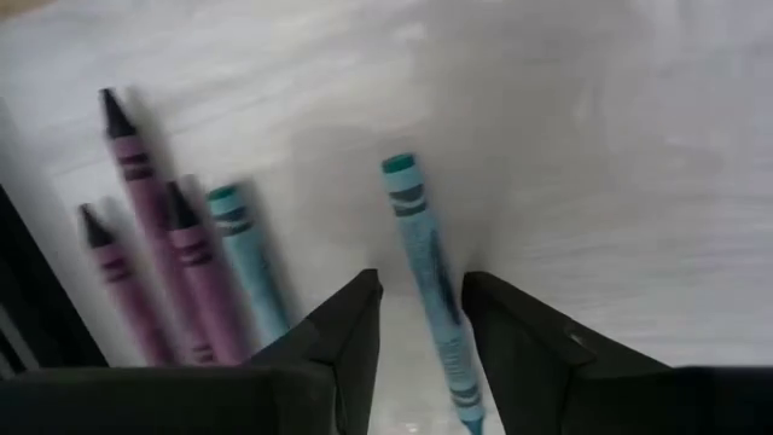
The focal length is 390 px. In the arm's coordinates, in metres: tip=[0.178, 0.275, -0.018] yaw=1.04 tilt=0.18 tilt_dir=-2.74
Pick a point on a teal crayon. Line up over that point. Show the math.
Teal crayon: at (429, 274)
Spot straight below the gripper: (426, 289)
Offset right in the image ≈ 0.001 m
Offset up in the image ≈ 0.004 m
Image right, in the arm's axes = (cos(yaw), sin(yaw)) = (cos(1.04), sin(1.04)) = (0.506, 0.862)
Image up, in the arm's axes = (-sin(yaw), cos(yaw)) = (-0.862, 0.506)
Move = offset right · image right + offset up · image up = 0.001 · (0.506, 0.862) + 0.004 · (-0.862, 0.506) = (-0.003, 0.003) m
Goal = tip + move = (0.178, 0.275) + (-0.003, 0.003) = (0.175, 0.278) m
Length of the move = √((-0.003)² + 0.003²) = 0.004 m
Lined up already (within 0.02 m)? 0.004 < 0.02, so yes
